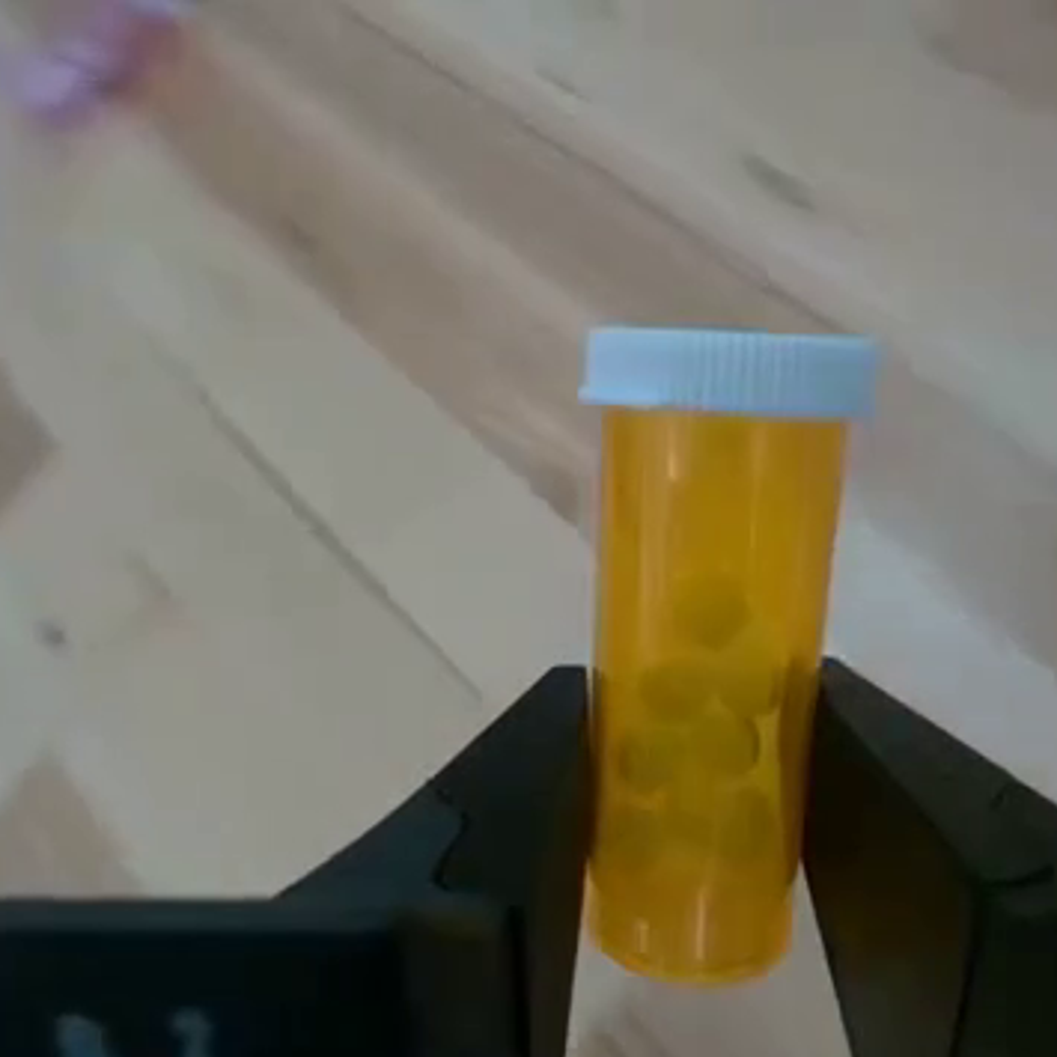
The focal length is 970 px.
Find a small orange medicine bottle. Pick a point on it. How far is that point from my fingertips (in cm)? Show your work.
Where the fingertips would meet: pixel (686, 704), depth ≈ 10.9 cm
Small orange medicine bottle: pixel (713, 671), depth ≈ 8.5 cm
Ahead = object depth - fingertip depth = 8.5 - 10.9 = -2.4 cm
Right of the fingertips ≈ 0.0 cm
Down from the fingertips ≈ -0.7 cm
Total distance = sqrt(ahead^2 + right^2 + down^2) = sqrt((-2.4)^2 + 0.0^2 + (-0.7)^2) = 2.5 cm
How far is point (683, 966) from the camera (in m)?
0.089
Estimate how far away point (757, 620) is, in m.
0.085
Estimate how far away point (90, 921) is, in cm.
3.4
